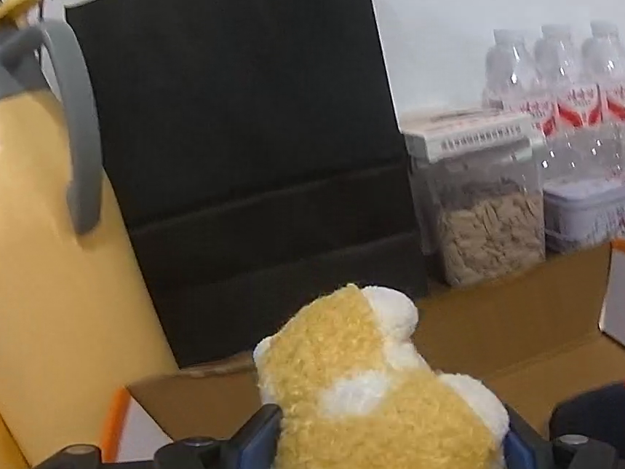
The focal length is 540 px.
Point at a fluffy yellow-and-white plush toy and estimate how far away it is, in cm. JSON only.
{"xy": [389, 464], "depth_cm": 11.0}
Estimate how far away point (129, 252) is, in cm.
33.2
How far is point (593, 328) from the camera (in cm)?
36.1
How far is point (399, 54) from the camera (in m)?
0.527
